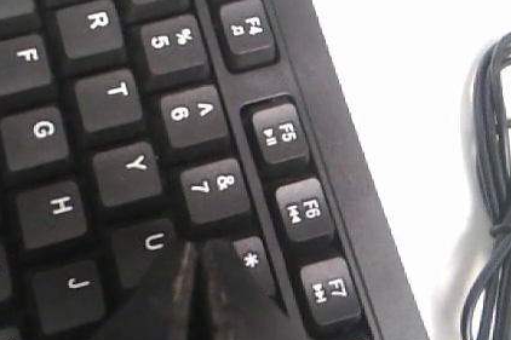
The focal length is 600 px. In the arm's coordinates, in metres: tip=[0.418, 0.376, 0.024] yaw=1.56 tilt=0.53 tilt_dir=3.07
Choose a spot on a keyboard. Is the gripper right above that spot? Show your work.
Keyboard: at (65, 78)
Spot straight below the gripper: (193, 309)
Error right in the image ~ -0.033 m
Error up in the image ~ 0.055 m
Image right, in the arm's axes = (cos(yaw), sin(yaw)) = (cos(1.56), sin(1.56)) = (0.011, 1.000)
Image up, in the arm's axes = (-sin(yaw), cos(yaw)) = (-1.000, 0.011)
Move = error right * image right + error up * image up = -0.033 * (0.011, 1.000) + 0.055 * (-1.000, 0.011) = (-0.055, -0.032) m
Target = tip + move = (0.418, 0.376) + (-0.055, -0.032) = (0.363, 0.344) m
Length of the move = sqrt((-0.055)**2 + (-0.032)**2) = 0.064 m
Lined up (within 0.02 m)? 0.064 >= 0.02, so no
